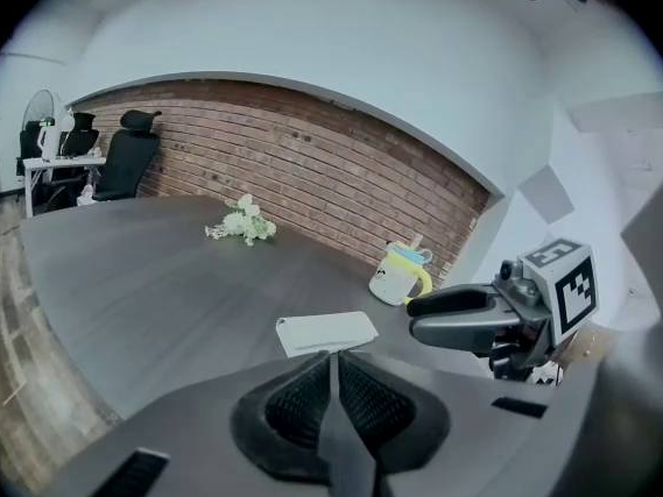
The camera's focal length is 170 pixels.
- Across, is the case at (328,332) bigger than 9 cm? Reply YES or NO.
- NO
- Guess how far the case at (328,332) is from the lens.
- 24.1 cm
